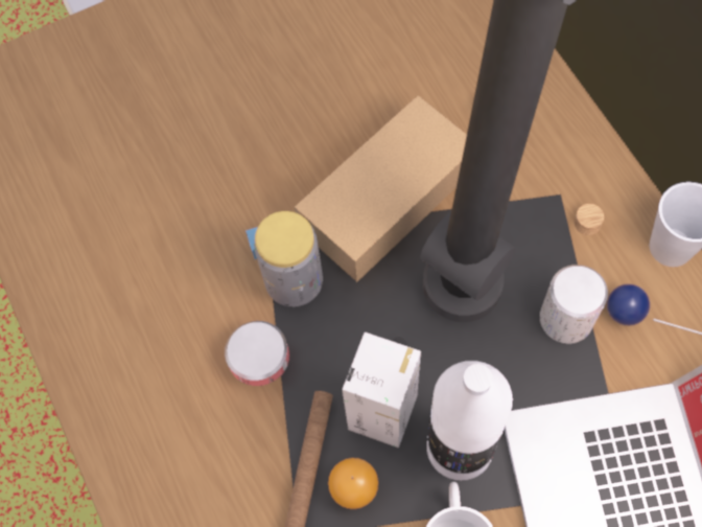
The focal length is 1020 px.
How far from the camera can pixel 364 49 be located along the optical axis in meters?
1.62

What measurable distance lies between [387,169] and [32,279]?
21.03 inches

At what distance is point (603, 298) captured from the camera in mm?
1316

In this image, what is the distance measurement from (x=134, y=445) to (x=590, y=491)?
606 mm

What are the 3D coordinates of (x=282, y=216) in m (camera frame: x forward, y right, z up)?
(1.335, -0.089, 0.061)

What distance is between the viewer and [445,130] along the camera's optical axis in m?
1.47

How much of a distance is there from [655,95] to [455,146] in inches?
18.11

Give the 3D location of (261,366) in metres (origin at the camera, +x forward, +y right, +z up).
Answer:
(1.376, -0.120, -0.138)

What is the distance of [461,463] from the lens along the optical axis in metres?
1.25

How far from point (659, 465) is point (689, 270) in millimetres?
293

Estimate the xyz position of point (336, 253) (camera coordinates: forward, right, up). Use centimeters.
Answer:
(143.1, -2.0, 1.4)

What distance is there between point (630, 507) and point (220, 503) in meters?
0.53

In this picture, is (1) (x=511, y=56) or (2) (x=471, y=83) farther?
(2) (x=471, y=83)

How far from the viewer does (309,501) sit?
132.2cm

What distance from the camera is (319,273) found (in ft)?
4.61

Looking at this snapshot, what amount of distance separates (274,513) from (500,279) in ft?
1.44

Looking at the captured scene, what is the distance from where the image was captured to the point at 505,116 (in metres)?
1.01

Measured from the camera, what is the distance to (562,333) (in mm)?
1373

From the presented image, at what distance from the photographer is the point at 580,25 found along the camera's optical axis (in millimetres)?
1847
